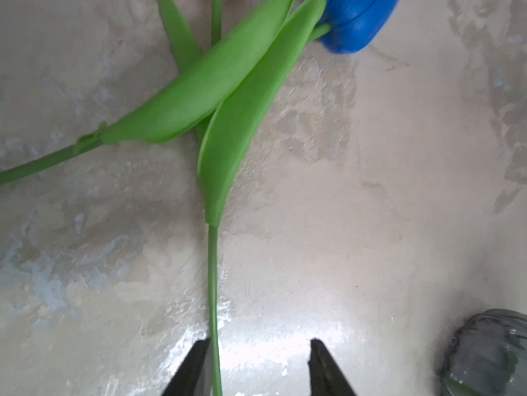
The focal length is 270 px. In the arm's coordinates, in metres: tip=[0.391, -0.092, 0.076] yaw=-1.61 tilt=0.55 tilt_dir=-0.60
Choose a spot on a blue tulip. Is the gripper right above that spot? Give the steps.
Blue tulip: pixel (360, 6)
Spot straight below the gripper: (221, 297)
Gap right in the image ≈ 0.059 m
Gap up in the image ≈ 0.137 m
Image right, in the arm's axes = (cos(yaw), sin(yaw)) = (cos(-1.61), sin(-1.61)) = (-0.039, -0.999)
Image up, in the arm's axes = (-sin(yaw), cos(yaw)) = (0.999, -0.039)
Move = gap right * image right + gap up * image up = 0.059 * (-0.039, -0.999) + 0.137 * (0.999, -0.039) = (0.135, -0.064) m
Goal = tip + move = (0.391, -0.092) + (0.135, -0.064) = (0.526, -0.156) m
Distance to move = sqrt(0.135^2 + (-0.064)^2) = 0.149 m
Lined up (within 0.02 m)? 0.149 >= 0.02, so no
